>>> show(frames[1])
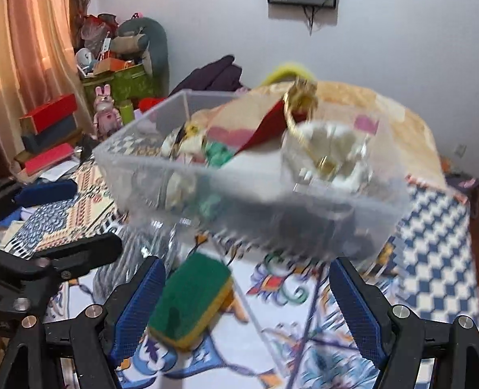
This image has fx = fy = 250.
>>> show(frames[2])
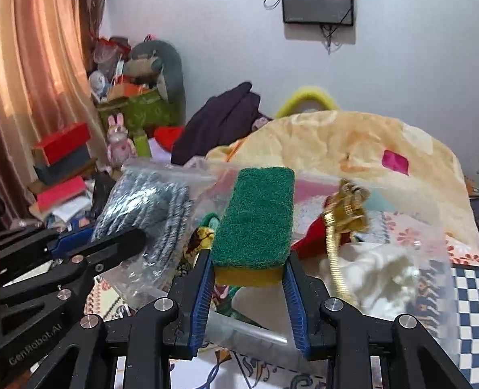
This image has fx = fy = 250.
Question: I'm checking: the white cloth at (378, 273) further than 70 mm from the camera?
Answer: yes

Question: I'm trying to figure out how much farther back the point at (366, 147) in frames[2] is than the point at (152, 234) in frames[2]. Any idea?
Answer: Estimated 483 mm.

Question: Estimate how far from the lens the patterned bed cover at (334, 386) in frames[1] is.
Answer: Approximately 113 mm.

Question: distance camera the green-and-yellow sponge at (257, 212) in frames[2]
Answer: Maybe 122 mm.

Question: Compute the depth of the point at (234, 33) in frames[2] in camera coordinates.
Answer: Around 1354 mm.

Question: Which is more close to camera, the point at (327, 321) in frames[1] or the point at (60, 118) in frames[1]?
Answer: The point at (327, 321) in frames[1] is the nearer one.

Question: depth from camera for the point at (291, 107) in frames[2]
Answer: I'd say 1478 mm.

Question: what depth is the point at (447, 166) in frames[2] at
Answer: About 552 mm from the camera.

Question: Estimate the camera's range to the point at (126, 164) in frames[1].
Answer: Depth: 192 mm.

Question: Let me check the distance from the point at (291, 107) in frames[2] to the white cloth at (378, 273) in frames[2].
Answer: I get 1498 mm.

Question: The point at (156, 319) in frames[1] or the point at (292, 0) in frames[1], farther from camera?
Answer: My answer is the point at (292, 0) in frames[1].

